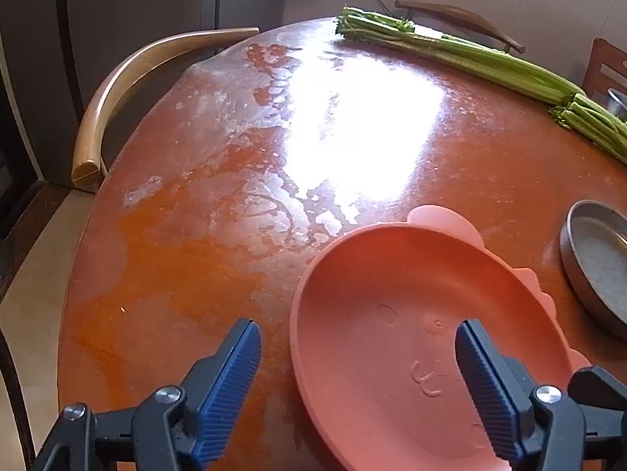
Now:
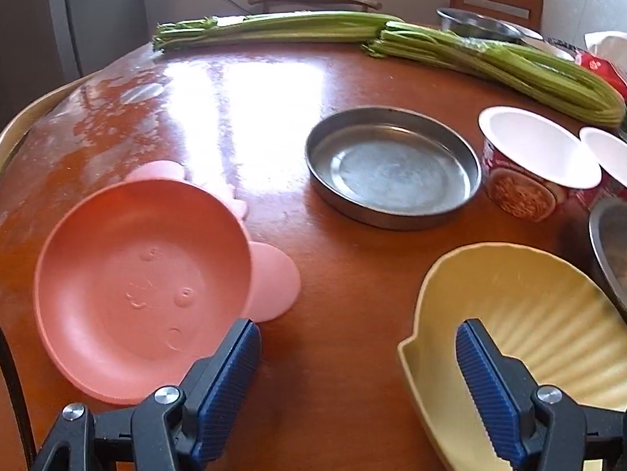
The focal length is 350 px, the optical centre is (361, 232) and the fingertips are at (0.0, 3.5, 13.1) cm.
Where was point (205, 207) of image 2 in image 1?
[505, 288]
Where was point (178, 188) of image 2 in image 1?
[479, 258]
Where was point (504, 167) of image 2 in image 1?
out of view
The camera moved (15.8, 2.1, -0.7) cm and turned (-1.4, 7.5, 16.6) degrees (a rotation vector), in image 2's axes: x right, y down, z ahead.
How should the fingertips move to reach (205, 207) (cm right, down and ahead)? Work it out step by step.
Match in image 1: (505, 288)
Lens distortion: too large to triangulate
Depth by eye ≈ 19.6 cm
Right of the camera ≈ -9.4 cm
Down from the camera ≈ -1.5 cm
From the fingertips = (right, down, depth) − fingertips = (-9.4, -1.5, 19.6) − (0.0, 3.5, 13.1) = (-9.4, -5.0, 6.5) cm
Between the fingers? no
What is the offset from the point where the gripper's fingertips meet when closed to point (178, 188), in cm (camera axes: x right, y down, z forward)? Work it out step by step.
Match in image 1: (479, 258)
Lens distortion: too large to triangulate
Depth by eye ≈ 19.8 cm
Right of the camera ≈ -11.6 cm
Down from the camera ≈ -2.8 cm
From the fingertips = (right, down, depth) − fingertips = (-11.6, -2.8, 19.8) − (0.0, 3.5, 13.1) = (-11.6, -6.3, 6.7) cm
Between the fingers? no
